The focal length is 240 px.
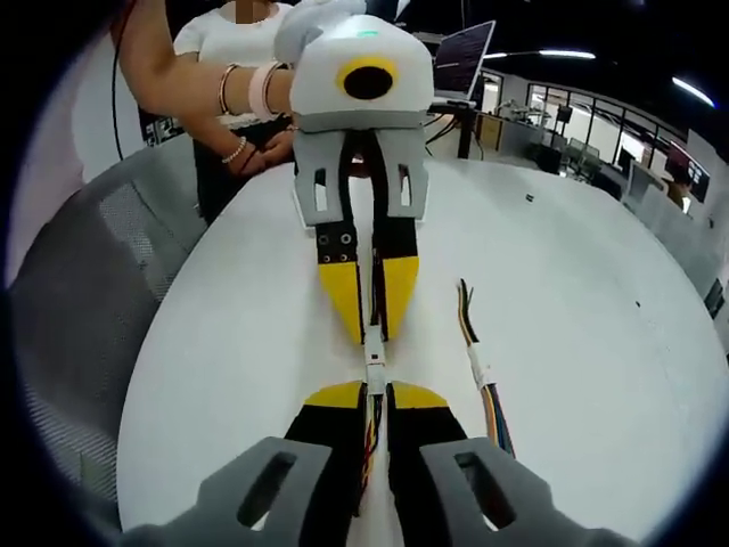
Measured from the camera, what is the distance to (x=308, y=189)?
12.5cm

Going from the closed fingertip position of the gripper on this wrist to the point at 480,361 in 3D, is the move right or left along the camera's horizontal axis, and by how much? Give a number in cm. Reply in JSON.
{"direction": "right", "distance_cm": 6.1}

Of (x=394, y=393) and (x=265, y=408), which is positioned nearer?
(x=394, y=393)

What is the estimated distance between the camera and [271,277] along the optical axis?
0.702ft

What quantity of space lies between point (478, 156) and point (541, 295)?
4.001 metres

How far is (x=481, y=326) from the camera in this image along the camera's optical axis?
17.1cm

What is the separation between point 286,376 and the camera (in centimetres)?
14.4

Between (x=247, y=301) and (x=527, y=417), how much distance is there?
9.38 inches

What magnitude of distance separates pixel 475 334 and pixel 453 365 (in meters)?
0.033

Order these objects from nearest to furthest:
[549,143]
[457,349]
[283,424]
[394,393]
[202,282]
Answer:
[394,393] < [283,424] < [457,349] < [202,282] < [549,143]

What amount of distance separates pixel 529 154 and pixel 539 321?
17.864 ft

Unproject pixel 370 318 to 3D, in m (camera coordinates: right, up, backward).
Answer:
(-0.001, -0.031, -0.173)

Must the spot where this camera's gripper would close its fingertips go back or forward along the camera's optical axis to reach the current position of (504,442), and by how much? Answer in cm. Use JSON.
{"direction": "back", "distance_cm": 2.7}

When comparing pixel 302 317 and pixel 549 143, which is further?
pixel 549 143

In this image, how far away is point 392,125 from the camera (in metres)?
0.117

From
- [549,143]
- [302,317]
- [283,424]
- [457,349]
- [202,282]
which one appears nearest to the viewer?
[283,424]

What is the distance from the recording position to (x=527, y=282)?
0.678 ft

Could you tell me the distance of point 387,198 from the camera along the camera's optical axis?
130mm

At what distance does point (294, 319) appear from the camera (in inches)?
7.06

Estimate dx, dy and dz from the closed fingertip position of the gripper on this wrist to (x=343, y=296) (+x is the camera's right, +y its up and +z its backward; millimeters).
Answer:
(-26, 44, -1)

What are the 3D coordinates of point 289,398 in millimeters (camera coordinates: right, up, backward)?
(-52, -78, -133)

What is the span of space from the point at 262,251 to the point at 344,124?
17.9cm

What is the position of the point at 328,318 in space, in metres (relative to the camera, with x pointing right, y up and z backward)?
(-0.033, -0.033, -0.180)

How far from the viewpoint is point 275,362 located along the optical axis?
0.495ft

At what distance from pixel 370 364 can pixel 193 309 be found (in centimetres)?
17.9

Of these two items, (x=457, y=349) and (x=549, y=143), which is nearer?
(x=457, y=349)

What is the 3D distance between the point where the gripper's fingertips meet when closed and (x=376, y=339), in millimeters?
23
